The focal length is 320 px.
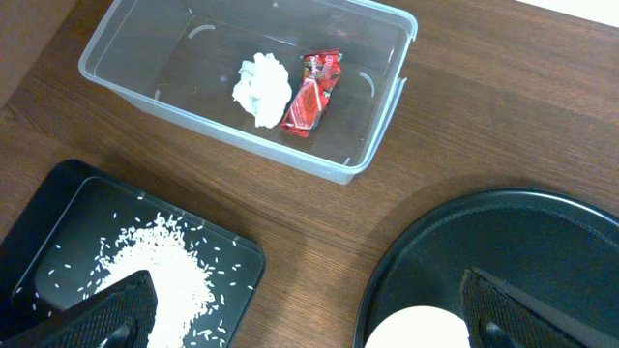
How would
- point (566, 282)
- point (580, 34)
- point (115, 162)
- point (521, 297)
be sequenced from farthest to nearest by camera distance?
1. point (580, 34)
2. point (115, 162)
3. point (566, 282)
4. point (521, 297)

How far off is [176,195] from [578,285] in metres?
0.465

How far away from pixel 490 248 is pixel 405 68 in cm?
24.9

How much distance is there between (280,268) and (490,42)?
411mm

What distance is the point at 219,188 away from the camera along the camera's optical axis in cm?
38.3

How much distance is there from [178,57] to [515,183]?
467mm

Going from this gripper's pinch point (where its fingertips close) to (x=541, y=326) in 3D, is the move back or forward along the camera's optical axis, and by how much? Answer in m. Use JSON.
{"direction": "back", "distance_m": 0.031}

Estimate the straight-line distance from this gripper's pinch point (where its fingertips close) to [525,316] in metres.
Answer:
0.055

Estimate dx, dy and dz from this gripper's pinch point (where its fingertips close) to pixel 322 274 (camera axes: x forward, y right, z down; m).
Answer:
(0.256, 0.015, 0.077)

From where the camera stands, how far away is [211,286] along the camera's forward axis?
1.140 feet

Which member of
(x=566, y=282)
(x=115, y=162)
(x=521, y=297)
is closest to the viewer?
(x=521, y=297)

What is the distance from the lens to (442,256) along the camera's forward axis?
348 millimetres

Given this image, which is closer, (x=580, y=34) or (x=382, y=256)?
(x=382, y=256)

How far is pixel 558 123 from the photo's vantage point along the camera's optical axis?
1.287 ft

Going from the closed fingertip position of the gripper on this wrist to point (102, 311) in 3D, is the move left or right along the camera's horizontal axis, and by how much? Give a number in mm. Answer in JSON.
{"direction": "left", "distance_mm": 47}

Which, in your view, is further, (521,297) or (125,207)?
(125,207)

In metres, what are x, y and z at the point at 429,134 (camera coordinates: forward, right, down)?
(0.393, 0.151, -0.050)

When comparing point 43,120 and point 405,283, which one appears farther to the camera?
point 43,120

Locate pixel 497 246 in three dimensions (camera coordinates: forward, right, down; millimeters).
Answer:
(349, 211, 80)

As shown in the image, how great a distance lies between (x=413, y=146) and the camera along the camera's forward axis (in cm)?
39.0

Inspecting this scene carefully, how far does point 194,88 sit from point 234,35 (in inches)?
3.79

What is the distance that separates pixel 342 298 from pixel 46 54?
527 millimetres

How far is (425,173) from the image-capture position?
0.380 metres

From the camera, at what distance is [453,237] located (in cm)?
35.3

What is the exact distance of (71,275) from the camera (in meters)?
0.355

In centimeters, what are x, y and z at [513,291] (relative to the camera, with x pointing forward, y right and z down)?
(7.5, 4.9, 2.8)

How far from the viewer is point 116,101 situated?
422mm
